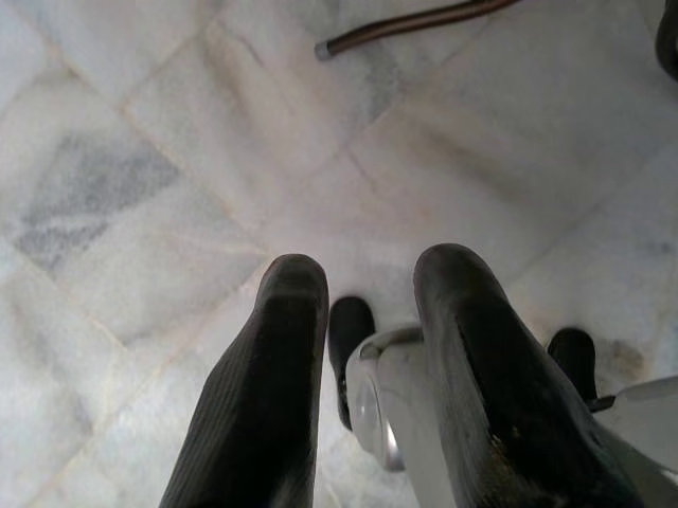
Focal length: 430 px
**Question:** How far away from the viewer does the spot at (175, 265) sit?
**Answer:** About 64.2 centimetres.

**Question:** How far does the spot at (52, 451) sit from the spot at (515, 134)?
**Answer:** About 84.4 centimetres.

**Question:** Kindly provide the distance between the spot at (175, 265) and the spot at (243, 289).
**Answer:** About 10.7 centimetres.

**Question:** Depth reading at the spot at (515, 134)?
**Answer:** About 66.4 centimetres.

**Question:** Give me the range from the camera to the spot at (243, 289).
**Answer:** About 64.5 centimetres.

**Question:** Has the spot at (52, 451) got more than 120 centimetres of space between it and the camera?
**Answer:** No.

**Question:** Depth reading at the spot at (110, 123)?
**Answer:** About 64.4 centimetres.

